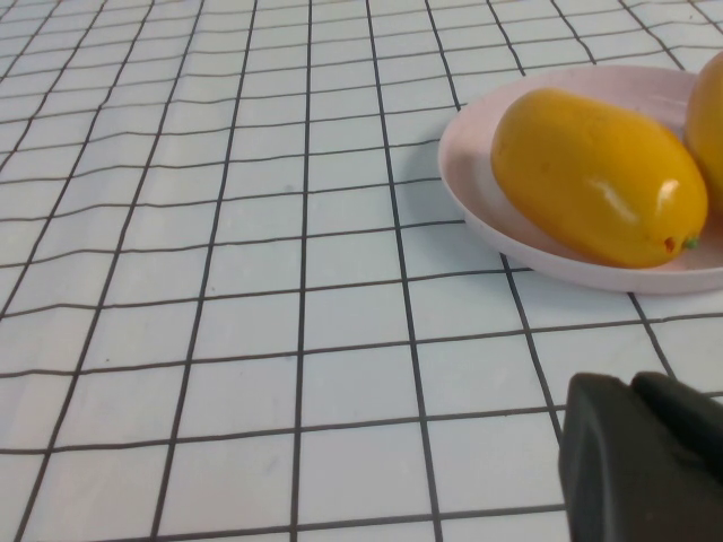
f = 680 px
Operator: distance from camera to pixel (573, 407)?
Robot: The estimated depth of pixel (573, 407) from the camera is 10.4 cm.
Operator: how far apart pixel (77, 237) and pixel (573, 407)
Robot: The Euclidean distance from pixel (77, 237) to pixel (573, 407) measures 33.4 cm.
Operator: closer one? pixel (269, 468) / pixel (446, 120)
Robot: Out of pixel (269, 468) and pixel (446, 120), closest to the camera is pixel (269, 468).
Operator: How far away from the viewer does pixel (77, 237) sit?
Robot: Pixel (77, 237) sits 37.7 cm from the camera.
Operator: what is distance between pixel (224, 524) and pixel (446, 120)
Robot: Pixel (224, 524) and pixel (446, 120) sit about 27.9 cm from each other.
Operator: depth from camera for pixel (460, 147)
Robot: The camera sees pixel (460, 147) at a depth of 37.9 cm.
Operator: What's farther from the viewpoint: pixel (224, 524) or pixel (313, 239)?
Robot: When pixel (224, 524) and pixel (313, 239) are compared by camera distance, the farther is pixel (313, 239).
